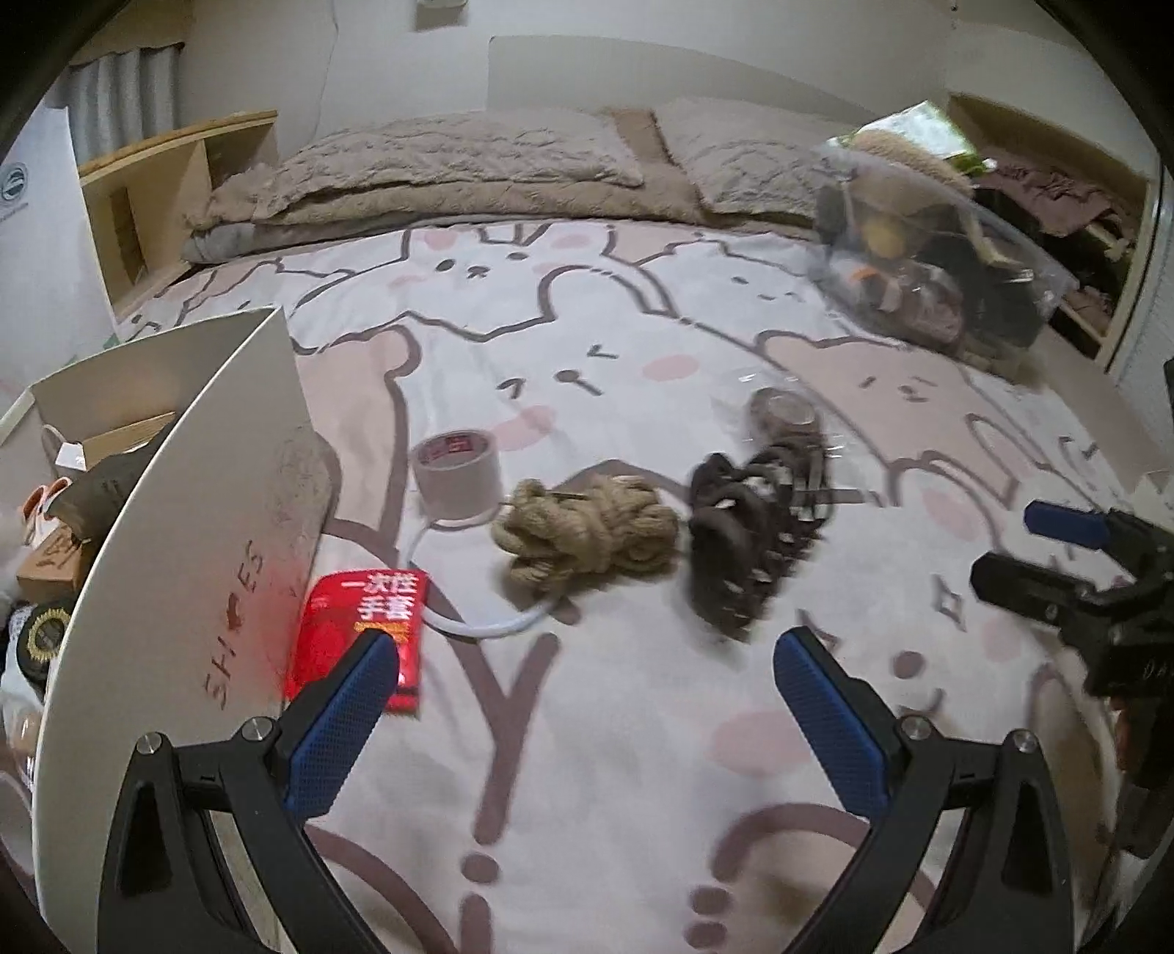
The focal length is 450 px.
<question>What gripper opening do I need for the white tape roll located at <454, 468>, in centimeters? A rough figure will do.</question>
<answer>4 cm</answer>
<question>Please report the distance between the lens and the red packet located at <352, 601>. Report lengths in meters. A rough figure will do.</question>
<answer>0.18 m</answer>
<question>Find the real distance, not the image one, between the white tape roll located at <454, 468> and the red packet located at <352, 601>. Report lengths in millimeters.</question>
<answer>76 mm</answer>
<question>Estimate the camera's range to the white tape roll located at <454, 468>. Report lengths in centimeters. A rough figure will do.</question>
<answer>20 cm</answer>
